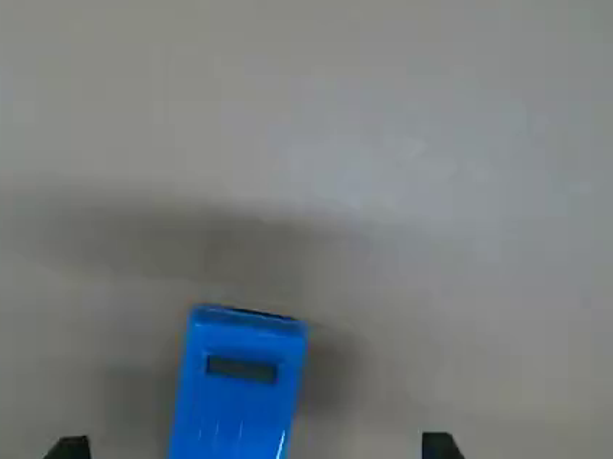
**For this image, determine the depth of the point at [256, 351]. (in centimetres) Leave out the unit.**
23.5

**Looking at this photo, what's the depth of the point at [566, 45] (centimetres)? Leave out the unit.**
26.4

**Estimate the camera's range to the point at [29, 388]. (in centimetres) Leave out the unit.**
26.8

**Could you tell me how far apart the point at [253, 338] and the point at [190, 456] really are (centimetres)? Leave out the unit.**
5.9

